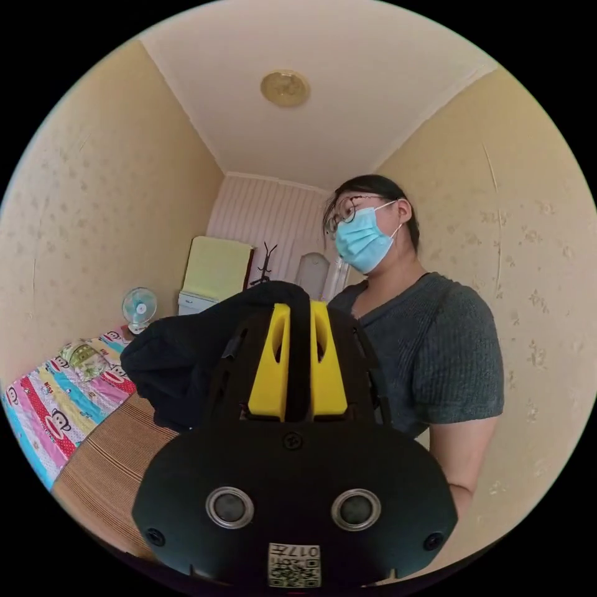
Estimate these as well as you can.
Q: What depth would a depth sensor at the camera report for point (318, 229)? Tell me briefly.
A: About 276 centimeters.
